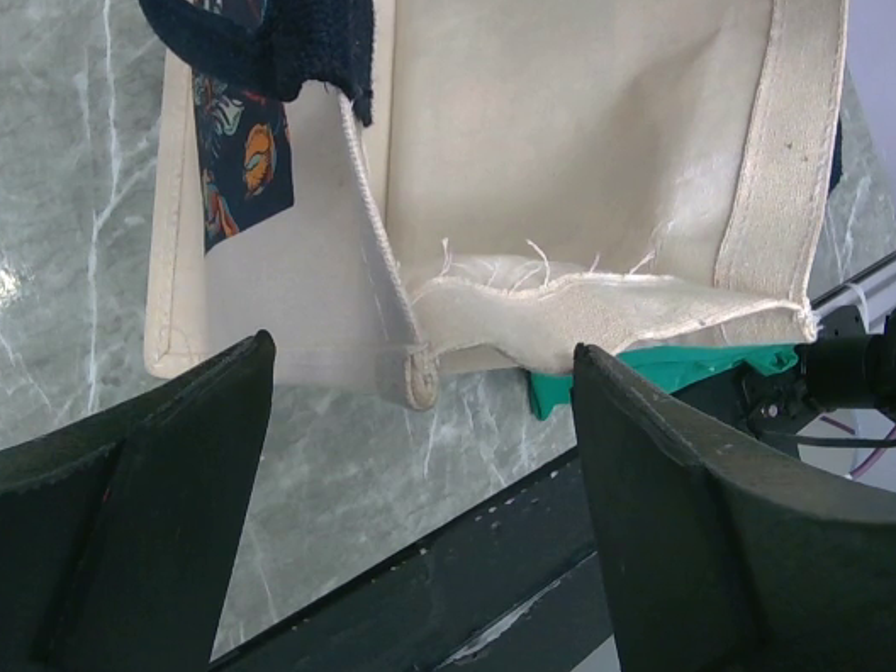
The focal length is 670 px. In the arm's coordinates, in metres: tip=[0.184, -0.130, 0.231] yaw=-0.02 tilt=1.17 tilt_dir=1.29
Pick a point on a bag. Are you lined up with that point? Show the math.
Bag: pixel (591, 162)
Going straight down, the gripper lands at: (210, 388)
Gap right in the picture ~ 0.118 m
Gap up in the picture ~ 0.094 m
Picture right, in the arm's axes = (cos(yaw), sin(yaw)) = (cos(-0.02), sin(-0.02)) = (1.000, -0.020)
Picture up, in the arm's axes = (-sin(yaw), cos(yaw)) = (0.020, 1.000)
Move = gap right * picture right + gap up * picture up = 0.118 * (1.000, -0.020) + 0.094 * (0.020, 1.000) = (0.120, 0.092) m
Target = tip + move = (0.184, -0.130) + (0.120, 0.092) = (0.304, -0.038) m
Length of the move = sqrt(0.120**2 + 0.092**2) = 0.151 m
Lined up (within 0.02 m)? 0.151 >= 0.02, so no
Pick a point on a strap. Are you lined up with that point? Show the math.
Strap: pixel (316, 33)
Going straight down, the gripper lands at: (210, 388)
Gap right in the picture ~ -0.037 m (measured parallel to the ground, though from here the point appears right of the landing spot)
Gap up in the picture ~ 0.055 m
Picture right, in the arm's axes = (cos(yaw), sin(yaw)) = (cos(-0.02), sin(-0.02)) = (1.000, -0.020)
Picture up, in the arm's axes = (-sin(yaw), cos(yaw)) = (0.020, 1.000)
Move = gap right * picture right + gap up * picture up = -0.037 * (1.000, -0.020) + 0.055 * (0.020, 1.000) = (-0.036, 0.056) m
Target = tip + move = (0.184, -0.130) + (-0.036, 0.056) = (0.148, -0.074) m
Length of the move = sqrt((-0.036)**2 + 0.056**2) = 0.067 m
Lined up (within 0.02 m)? 0.067 >= 0.02, so no
